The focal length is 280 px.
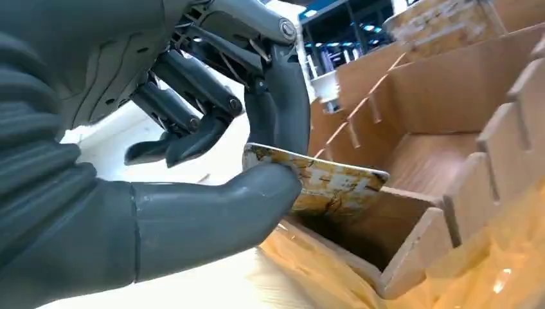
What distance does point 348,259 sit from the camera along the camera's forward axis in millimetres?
96

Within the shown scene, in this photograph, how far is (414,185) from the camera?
166 millimetres

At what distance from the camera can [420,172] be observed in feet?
0.56

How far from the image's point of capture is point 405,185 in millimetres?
170

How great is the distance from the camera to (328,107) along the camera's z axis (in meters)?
0.27

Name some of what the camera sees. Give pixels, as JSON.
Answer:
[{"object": "yellow-and-white patterned card", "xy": [335, 184]}, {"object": "holder", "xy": [444, 123]}]

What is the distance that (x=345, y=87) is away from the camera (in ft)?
0.85

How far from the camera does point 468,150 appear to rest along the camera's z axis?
0.535 ft
